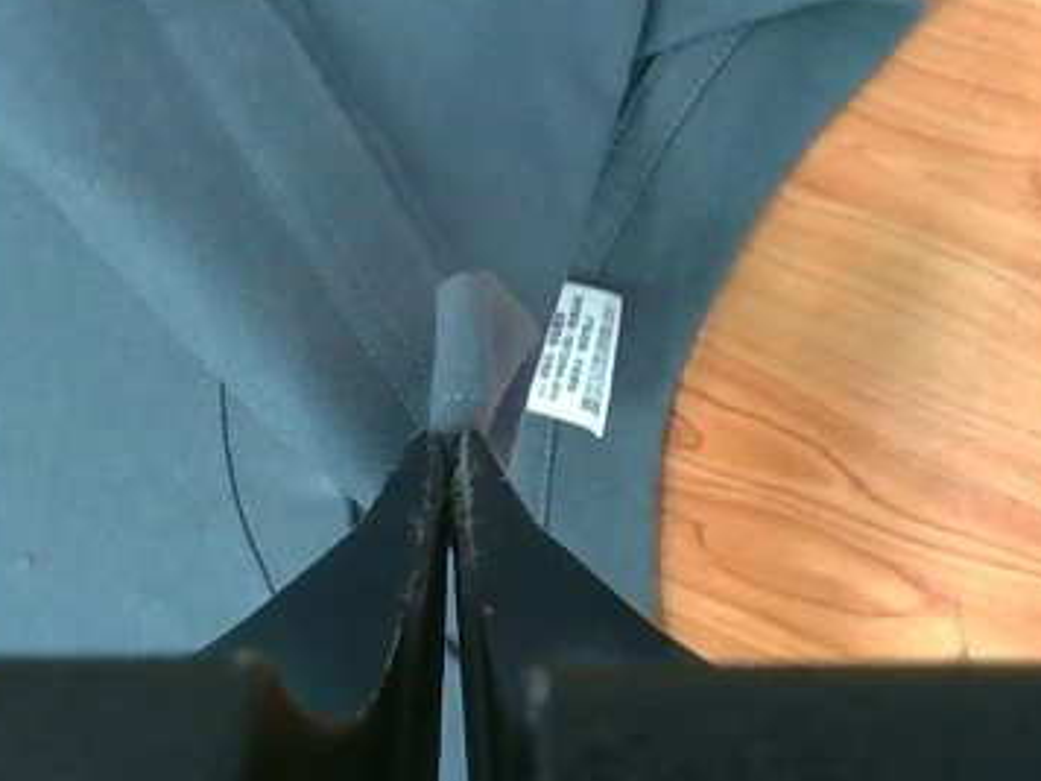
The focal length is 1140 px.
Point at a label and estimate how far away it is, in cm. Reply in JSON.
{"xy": [574, 372], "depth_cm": 21.1}
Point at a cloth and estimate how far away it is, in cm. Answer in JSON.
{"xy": [118, 48], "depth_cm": 21.2}
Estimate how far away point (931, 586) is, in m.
0.213
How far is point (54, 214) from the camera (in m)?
0.248
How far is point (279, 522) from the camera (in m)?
0.247
